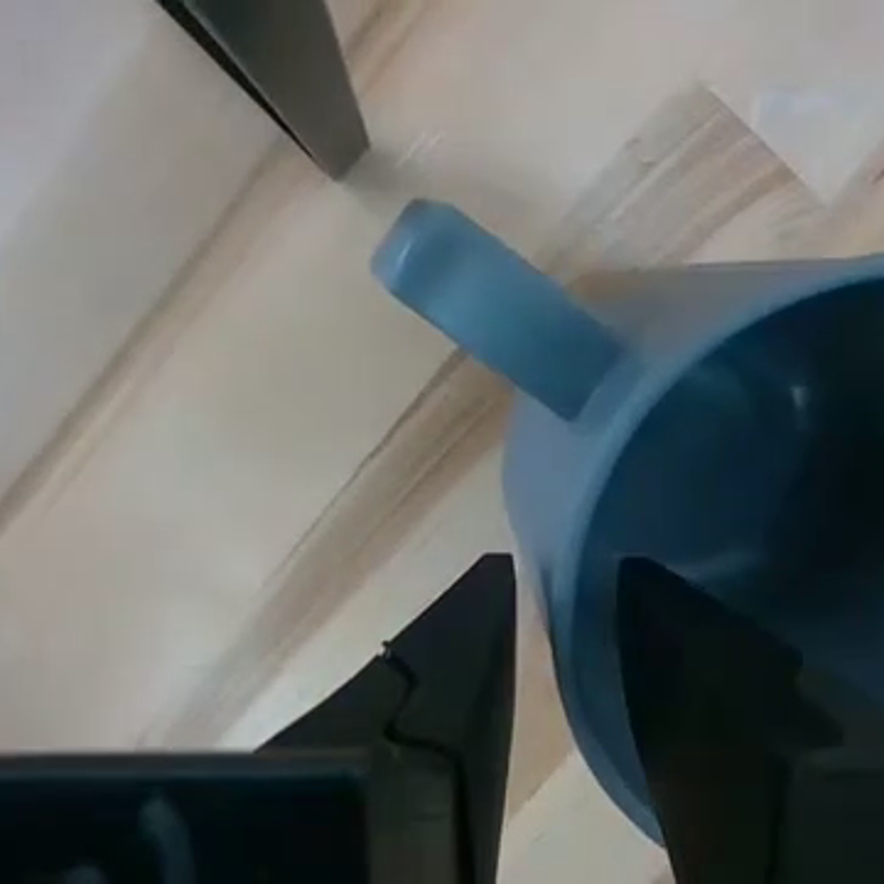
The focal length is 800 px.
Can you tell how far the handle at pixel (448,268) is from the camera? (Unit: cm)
Estimated at 9.3 centimetres.
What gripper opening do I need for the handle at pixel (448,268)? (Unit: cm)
1.3 centimetres or so.
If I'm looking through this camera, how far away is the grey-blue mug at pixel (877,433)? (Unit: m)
Roughly 0.150 metres.
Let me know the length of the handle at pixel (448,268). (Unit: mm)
Roughly 31 millimetres.
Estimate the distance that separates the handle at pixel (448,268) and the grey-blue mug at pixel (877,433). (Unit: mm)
Roughly 99 millimetres.
